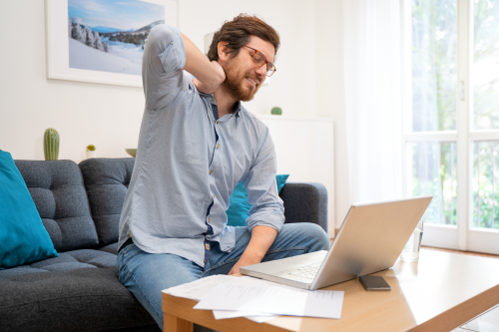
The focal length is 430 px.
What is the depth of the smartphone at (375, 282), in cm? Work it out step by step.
Edges: (359, 276), (390, 290)
Real size parallel to the image plane ≈ 7.1 cm
Size in pixels = √((390 − 359)² + (290 − 276)²) = 34 px
Distance = focal length × real size ÷ size in pixels = 430 × 7.1 ÷ 34 = 89.8 cm
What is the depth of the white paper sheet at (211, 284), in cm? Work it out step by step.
Edges: (162, 291), (276, 316)
Real size parallel to the image plane ≈ 22.0 cm
Size in pixels = √((276 − 162)² + (316 − 291)²) = 117 px
Distance = focal length × real size ÷ size in pixels = 430 × 22.0 ÷ 117 = 80.9 cm
